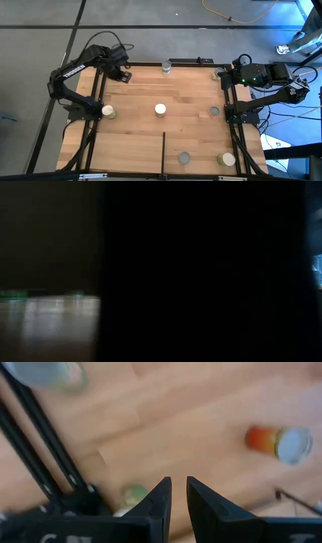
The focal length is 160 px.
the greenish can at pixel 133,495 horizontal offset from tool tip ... left 7.2 cm
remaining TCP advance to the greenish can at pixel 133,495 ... 20.2 cm
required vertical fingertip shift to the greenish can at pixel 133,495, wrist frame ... down 14.8 cm
